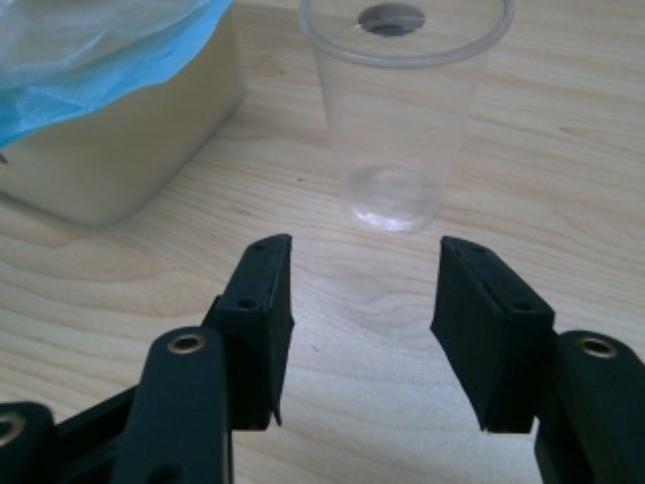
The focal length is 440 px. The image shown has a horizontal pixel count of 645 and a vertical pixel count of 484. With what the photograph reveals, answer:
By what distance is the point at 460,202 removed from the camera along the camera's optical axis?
0.698 feet

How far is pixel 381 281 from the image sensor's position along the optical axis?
0.190 m

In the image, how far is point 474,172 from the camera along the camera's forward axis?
0.224 m

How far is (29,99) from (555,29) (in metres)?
0.318

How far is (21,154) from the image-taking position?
18.3 centimetres

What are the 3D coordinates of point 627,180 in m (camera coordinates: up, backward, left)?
(0.030, -0.214, -0.151)

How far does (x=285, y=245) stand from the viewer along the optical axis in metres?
0.101

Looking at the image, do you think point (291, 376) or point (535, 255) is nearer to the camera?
point (291, 376)

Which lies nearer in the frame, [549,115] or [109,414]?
[109,414]

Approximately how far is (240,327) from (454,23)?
0.148m

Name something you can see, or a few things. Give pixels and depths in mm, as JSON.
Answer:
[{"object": "cup", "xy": [400, 111], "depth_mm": 143}, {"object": "bin", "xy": [121, 152], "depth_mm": 201}]

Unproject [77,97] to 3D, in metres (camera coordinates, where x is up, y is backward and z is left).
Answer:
(0.048, -0.145, 0.081)

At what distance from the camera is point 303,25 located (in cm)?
14.0

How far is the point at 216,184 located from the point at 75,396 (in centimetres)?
11.7

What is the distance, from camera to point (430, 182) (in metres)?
0.178

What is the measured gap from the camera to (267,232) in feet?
0.690

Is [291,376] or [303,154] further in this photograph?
[303,154]

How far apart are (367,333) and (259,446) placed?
0.058 metres
